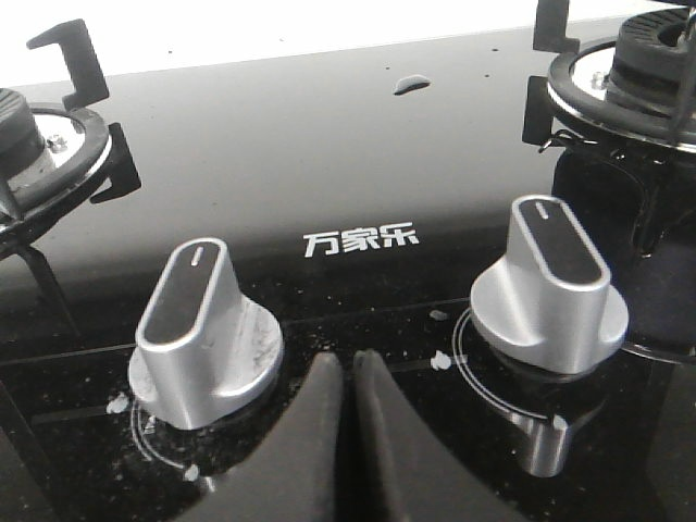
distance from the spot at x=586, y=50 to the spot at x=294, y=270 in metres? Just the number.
0.274

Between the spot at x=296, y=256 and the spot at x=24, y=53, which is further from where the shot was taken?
spot at x=24, y=53

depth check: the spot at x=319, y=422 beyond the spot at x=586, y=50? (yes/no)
no

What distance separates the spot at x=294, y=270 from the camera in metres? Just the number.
0.216

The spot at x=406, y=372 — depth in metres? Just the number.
0.169

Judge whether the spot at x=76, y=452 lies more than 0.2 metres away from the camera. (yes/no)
no

